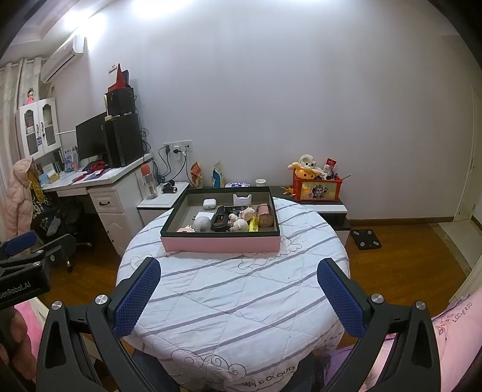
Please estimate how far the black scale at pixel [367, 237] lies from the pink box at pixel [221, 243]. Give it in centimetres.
154.1cm
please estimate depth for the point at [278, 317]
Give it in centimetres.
26.8cm
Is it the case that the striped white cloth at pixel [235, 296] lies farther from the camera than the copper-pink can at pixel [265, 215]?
no
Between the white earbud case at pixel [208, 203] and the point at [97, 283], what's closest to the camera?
the white earbud case at pixel [208, 203]
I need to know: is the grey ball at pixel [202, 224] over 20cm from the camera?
yes
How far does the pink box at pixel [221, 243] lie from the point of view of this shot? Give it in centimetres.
41.9cm
